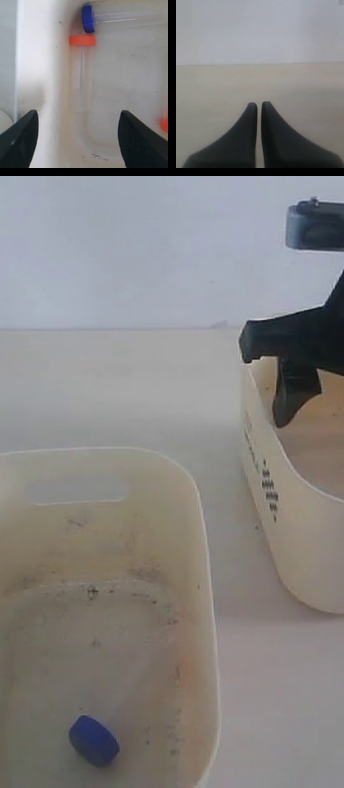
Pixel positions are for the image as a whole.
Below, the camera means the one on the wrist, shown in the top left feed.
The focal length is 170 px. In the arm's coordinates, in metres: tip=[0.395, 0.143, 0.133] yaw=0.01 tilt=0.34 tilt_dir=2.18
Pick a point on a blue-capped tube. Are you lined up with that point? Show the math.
Blue-capped tube: at (119, 16)
Going straight down, the gripper lands at: (96, 92)
Gap right in the image: about 0.028 m
Gap up in the image: about 0.106 m
Image right, in the arm's axes = (cos(yaw), sin(yaw)) = (cos(0.01), sin(0.01)) = (1.000, 0.010)
Image up, in the arm's axes = (-sin(yaw), cos(yaw)) = (-0.010, 1.000)
Move = gap right * image right + gap up * image up = 0.028 * (1.000, 0.010) + 0.106 * (-0.010, 1.000) = (0.027, 0.106) m
Goal = tip + move = (0.395, 0.143) + (0.027, 0.106) = (0.422, 0.249) m
Length of the move = sqrt(0.027^2 + 0.106^2) = 0.109 m
Lined up (within 0.02 m)? 0.109 >= 0.02, so no
